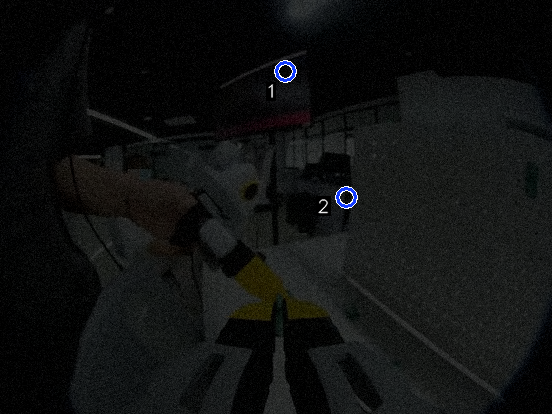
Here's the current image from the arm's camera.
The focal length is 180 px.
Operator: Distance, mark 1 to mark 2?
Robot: 1.823 meters
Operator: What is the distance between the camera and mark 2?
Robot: 2.170 meters
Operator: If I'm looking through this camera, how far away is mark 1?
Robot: 0.584 meters
